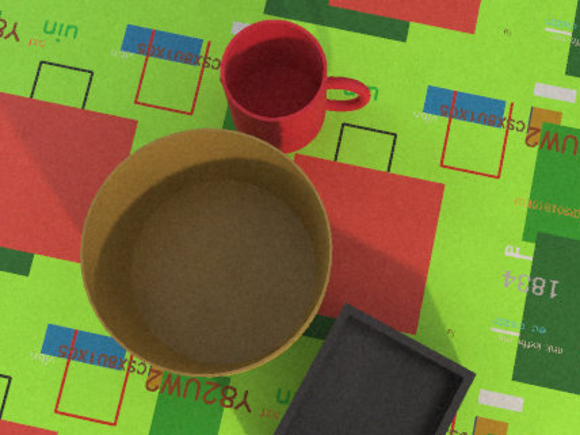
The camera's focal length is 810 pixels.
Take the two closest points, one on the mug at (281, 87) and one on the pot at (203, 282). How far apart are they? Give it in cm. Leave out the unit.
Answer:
2
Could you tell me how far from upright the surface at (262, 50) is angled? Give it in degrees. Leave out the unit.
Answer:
0
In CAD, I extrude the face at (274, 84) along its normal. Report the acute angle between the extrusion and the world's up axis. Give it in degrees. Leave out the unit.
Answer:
0
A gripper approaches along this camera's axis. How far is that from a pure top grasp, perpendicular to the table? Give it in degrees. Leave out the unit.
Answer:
12
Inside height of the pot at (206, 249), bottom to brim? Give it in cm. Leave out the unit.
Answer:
11
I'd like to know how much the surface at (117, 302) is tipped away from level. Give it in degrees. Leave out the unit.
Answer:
84
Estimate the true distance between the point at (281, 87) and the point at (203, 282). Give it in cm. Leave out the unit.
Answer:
19
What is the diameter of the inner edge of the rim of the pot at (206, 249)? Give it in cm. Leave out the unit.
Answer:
18
